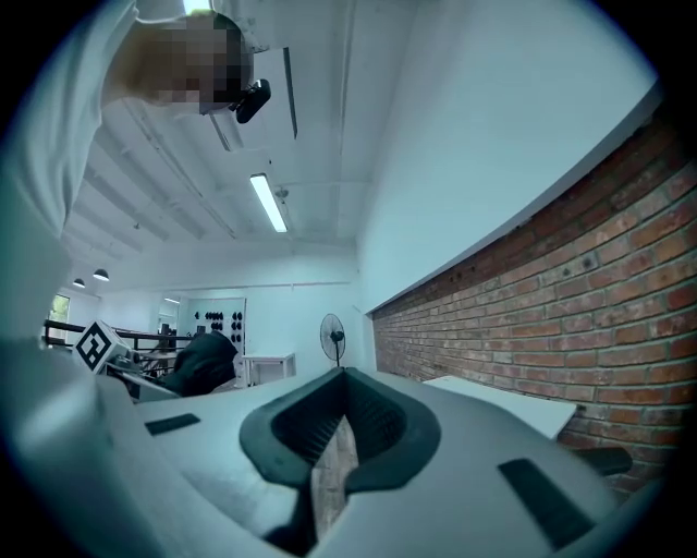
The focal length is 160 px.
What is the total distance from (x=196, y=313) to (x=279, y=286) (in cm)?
217.4

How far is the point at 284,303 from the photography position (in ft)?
10.45

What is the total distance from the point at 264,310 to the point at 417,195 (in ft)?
10.63

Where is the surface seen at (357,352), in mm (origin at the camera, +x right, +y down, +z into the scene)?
(191, 1339, 2981)

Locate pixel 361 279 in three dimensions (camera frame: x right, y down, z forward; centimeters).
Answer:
(26.6, -4.8, 327.6)

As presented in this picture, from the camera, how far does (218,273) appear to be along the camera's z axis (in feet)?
10.73

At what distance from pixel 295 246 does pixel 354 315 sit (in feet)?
6.57

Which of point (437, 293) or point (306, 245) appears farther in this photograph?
point (306, 245)

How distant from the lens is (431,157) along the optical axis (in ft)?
2.66

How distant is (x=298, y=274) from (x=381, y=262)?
6.701 ft

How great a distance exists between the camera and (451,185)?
0.70 metres

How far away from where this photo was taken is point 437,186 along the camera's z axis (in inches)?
32.20

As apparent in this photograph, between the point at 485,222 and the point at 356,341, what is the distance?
9.495 feet

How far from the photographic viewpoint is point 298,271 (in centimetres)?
341.6

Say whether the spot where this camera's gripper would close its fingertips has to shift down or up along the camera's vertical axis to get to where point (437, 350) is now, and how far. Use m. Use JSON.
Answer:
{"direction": "down", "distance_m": 0.451}

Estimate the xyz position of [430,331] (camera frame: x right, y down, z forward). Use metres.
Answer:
(0.645, 0.388, 1.175)

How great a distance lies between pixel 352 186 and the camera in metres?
2.30

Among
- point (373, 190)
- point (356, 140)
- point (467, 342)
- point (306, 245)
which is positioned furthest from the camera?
point (306, 245)

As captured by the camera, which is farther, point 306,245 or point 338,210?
point 306,245

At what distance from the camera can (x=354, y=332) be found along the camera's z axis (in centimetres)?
310.1

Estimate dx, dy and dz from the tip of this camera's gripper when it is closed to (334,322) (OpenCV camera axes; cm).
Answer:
(-21.8, 65.1, 273.2)

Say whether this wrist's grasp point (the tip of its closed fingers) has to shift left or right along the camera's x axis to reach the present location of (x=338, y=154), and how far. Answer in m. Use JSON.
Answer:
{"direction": "left", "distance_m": 0.123}

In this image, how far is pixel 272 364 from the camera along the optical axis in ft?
9.10

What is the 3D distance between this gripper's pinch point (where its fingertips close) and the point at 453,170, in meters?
1.00

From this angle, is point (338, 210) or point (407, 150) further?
point (338, 210)

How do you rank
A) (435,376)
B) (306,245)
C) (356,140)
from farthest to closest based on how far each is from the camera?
(306,245)
(356,140)
(435,376)

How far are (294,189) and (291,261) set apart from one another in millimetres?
1573
